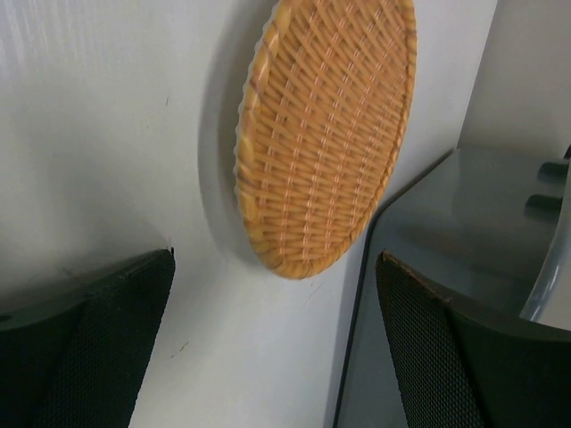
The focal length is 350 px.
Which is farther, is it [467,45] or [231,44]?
[467,45]

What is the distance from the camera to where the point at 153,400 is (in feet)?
0.555

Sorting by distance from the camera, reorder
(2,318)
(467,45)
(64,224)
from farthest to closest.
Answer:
(467,45)
(64,224)
(2,318)

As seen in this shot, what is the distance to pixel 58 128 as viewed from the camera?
9.9 centimetres

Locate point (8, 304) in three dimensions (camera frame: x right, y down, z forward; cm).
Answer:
(-8.2, 2.6, 10.3)

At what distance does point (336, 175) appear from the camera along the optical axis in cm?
22.3

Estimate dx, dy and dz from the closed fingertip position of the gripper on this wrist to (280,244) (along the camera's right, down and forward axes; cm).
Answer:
(0.3, -0.2, 3.6)

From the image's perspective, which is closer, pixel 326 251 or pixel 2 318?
pixel 2 318

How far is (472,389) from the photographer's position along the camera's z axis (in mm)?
70

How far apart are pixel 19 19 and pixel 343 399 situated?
49.8 centimetres

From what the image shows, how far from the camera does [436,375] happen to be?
0.283 ft

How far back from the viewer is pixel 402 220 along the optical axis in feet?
1.056

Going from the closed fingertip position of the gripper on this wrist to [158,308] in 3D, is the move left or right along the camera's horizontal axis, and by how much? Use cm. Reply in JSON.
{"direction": "left", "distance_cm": 4.2}

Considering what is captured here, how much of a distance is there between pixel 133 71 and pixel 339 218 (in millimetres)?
161

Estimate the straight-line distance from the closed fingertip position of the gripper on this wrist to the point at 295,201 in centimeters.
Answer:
5.1

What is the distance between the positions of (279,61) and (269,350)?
7.71 inches

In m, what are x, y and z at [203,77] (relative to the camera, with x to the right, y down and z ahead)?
(-0.031, -0.053, 0.132)

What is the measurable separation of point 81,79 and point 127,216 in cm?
4.7

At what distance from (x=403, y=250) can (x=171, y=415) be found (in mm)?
230

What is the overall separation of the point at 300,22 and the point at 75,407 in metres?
0.149

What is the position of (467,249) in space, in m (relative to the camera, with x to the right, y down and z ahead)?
(0.147, 0.026, 0.281)

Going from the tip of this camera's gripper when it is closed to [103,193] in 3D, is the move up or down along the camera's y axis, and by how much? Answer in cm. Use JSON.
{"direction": "up", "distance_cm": 2.4}

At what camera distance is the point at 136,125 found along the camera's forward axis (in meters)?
0.117

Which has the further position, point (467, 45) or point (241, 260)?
point (467, 45)

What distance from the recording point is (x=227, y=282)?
0.611ft

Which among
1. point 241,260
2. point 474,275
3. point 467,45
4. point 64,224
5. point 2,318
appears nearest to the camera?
point 2,318

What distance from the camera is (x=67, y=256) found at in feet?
0.370
